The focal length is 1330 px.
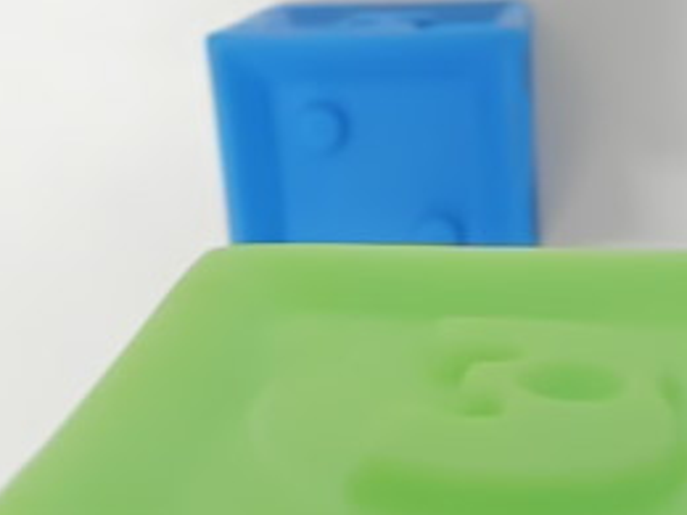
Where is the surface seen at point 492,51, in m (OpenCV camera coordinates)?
(0.025, -0.035, 0.229)

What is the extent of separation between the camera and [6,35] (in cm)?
29.3

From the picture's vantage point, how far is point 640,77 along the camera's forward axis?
0.896 ft

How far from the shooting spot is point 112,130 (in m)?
0.294

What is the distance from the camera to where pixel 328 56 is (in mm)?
235

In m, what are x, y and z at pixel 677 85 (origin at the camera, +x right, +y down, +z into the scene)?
(0.069, -0.036, 0.272)

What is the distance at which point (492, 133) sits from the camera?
233mm

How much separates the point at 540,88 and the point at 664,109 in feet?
0.086

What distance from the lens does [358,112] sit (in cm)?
23.7

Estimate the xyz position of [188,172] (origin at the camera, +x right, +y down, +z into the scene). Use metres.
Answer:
(-0.032, -0.018, 0.294)

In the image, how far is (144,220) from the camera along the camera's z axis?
29.8 centimetres

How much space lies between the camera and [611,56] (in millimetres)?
273

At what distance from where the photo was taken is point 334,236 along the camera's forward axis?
0.796ft
